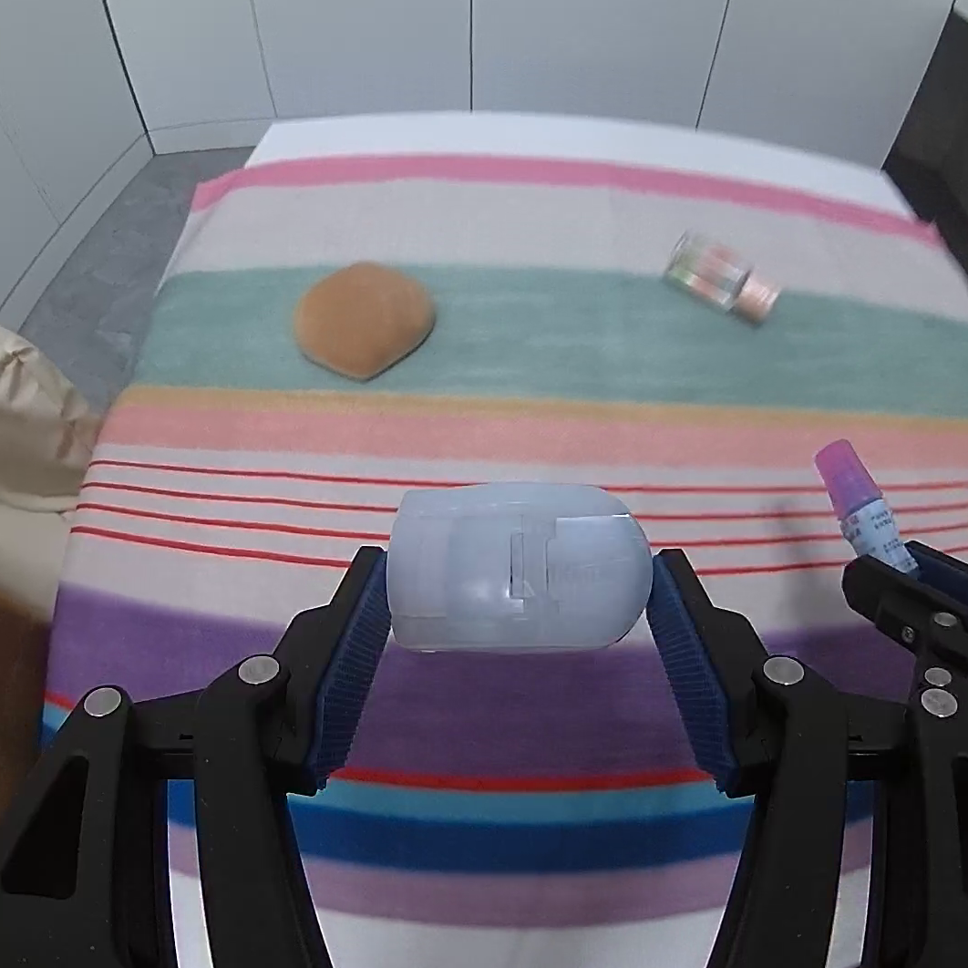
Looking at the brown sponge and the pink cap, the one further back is the brown sponge.
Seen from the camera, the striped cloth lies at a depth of 0.16 metres.
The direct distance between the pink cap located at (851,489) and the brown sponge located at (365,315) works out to 0.22 metres.
